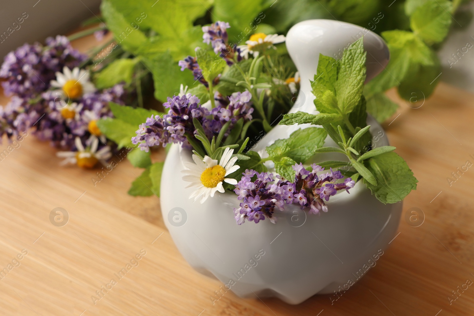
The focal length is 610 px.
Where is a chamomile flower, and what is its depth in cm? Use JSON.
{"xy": [210, 174], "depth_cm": 25.9}
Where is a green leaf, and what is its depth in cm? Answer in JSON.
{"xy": [350, 77], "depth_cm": 26.2}
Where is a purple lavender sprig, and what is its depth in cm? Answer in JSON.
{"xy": [286, 192], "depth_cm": 24.9}
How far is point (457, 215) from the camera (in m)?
0.340
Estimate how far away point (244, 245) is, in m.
0.254
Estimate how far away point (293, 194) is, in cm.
24.8
